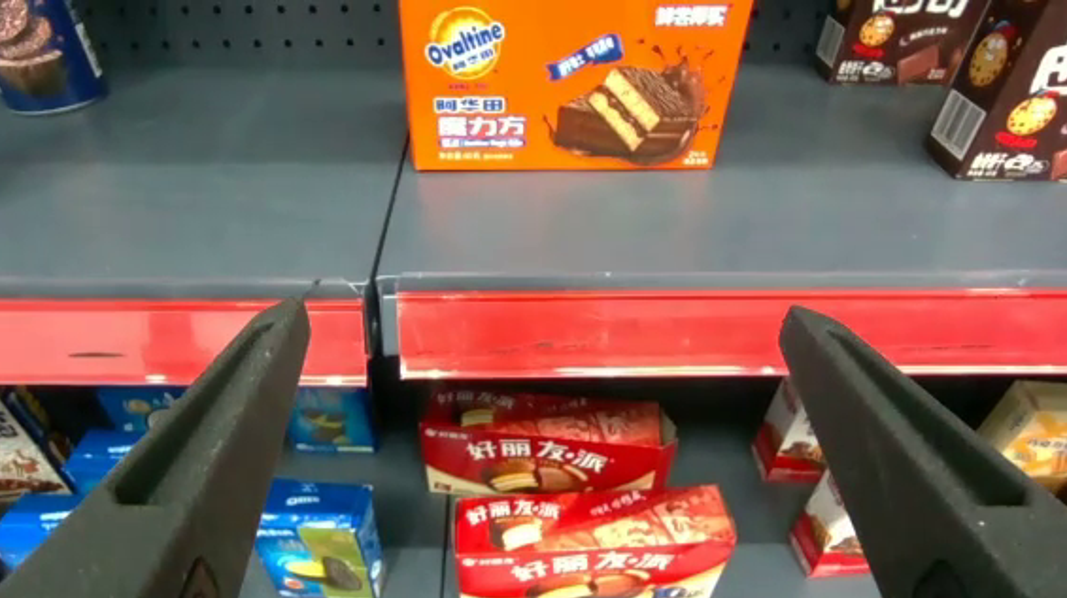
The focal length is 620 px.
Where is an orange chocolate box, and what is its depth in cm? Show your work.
Pixel: (569, 85)
Edge pixels: (406, 85), (733, 85)
Size in the image = 733 - 406 = 327 px
True size ~ 15.4 cm
Distance from the camera = focal length * true size / size in the image = 620 * 15.4 / 327 = 29.2 cm
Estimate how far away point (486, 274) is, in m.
0.249
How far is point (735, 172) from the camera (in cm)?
31.6
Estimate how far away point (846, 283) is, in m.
0.250
